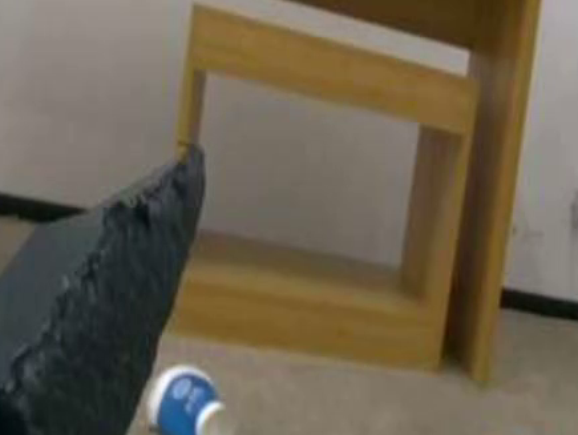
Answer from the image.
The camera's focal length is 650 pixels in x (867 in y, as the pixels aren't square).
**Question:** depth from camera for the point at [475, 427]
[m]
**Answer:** It's 1.168 m away.

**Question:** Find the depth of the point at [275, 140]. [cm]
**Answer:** Close to 196.9 cm.

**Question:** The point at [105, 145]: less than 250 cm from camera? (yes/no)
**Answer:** yes

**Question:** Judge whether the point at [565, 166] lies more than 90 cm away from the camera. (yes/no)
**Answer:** yes

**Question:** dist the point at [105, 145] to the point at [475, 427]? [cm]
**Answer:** About 124.8 cm apart.

